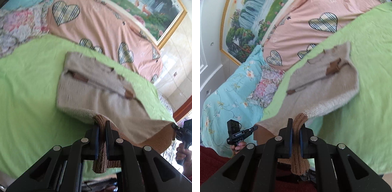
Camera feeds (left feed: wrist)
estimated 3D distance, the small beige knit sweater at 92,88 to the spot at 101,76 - 13.1 cm.
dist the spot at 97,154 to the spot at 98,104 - 25.1 cm.
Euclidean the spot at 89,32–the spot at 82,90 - 47.3 cm.
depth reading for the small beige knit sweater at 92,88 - 36.6 cm.
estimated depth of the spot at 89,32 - 52.6 cm.
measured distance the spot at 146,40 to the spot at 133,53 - 26.3 cm.
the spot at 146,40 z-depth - 70.8 cm.
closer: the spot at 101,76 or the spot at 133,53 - The spot at 101,76.
